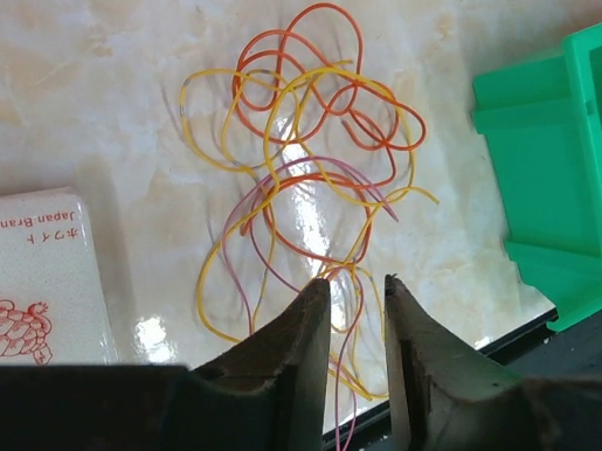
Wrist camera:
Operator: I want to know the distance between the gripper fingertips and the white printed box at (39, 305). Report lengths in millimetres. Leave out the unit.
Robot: 114
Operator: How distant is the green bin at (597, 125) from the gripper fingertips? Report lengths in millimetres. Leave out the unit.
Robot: 156
